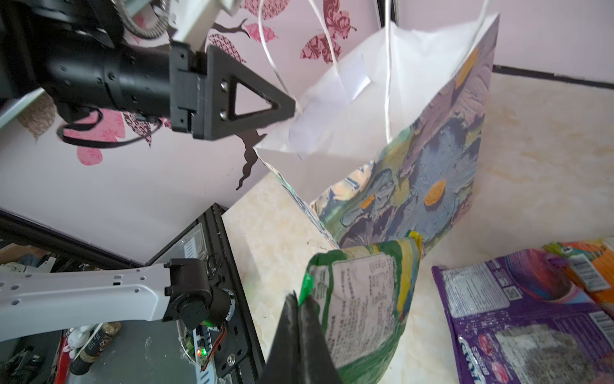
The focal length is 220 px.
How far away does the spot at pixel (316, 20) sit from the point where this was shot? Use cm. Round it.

56 cm

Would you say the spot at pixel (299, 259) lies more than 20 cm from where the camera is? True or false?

True

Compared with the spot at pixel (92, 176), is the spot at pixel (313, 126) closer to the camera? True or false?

True

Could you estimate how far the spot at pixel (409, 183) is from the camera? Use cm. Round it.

21 cm

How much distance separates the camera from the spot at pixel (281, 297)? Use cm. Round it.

40 cm

